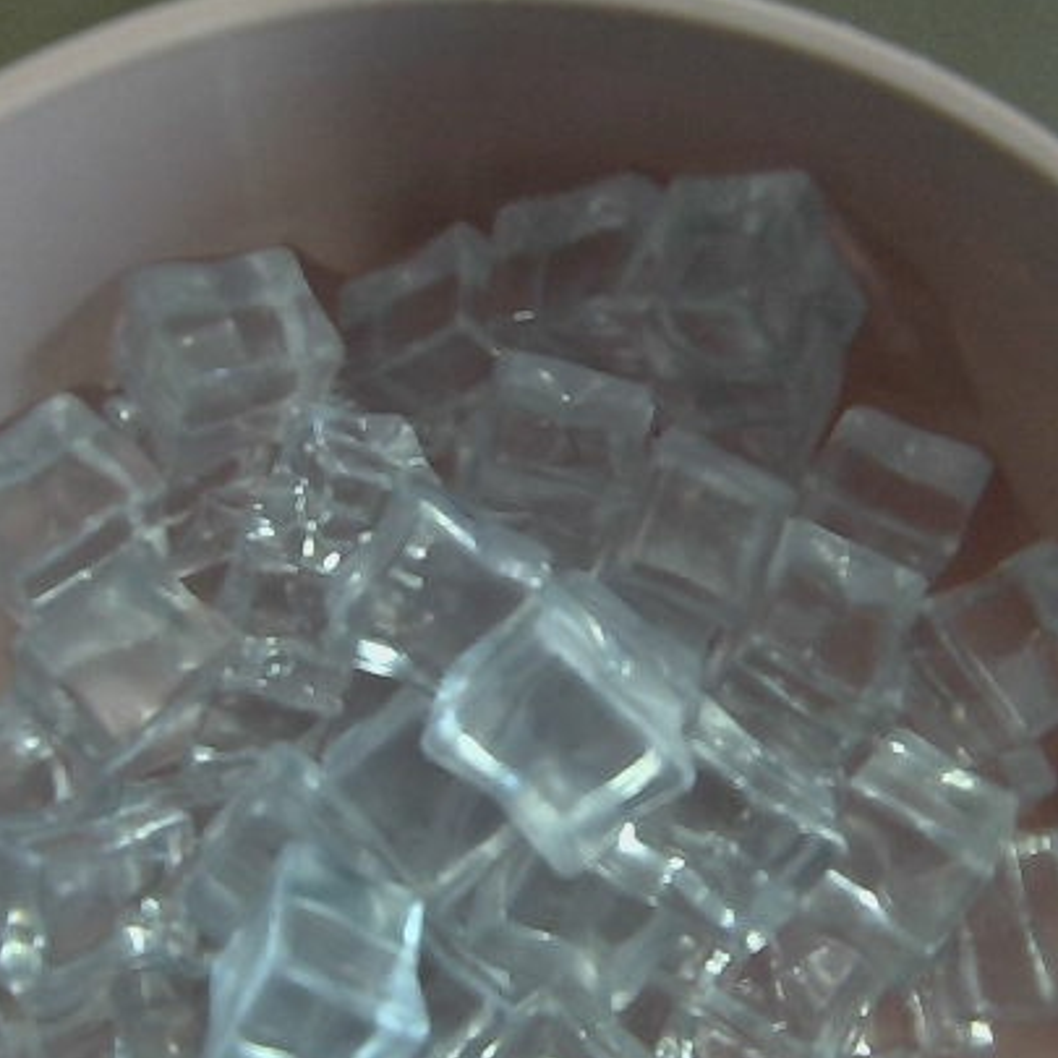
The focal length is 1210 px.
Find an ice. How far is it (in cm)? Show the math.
Position in the image: (37, 500)
Edges: (10, 425), (81, 574)
Apparent size = √((81 - 10)² + (574 - 425)²) = 165 px
Real size ≈ 2.2 cm
Depth = focal length · real size / apparent size = 1210 · 2.2 / 165 = 16.1 cm
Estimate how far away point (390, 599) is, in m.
0.161
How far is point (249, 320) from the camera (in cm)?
16.5
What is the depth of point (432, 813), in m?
0.164
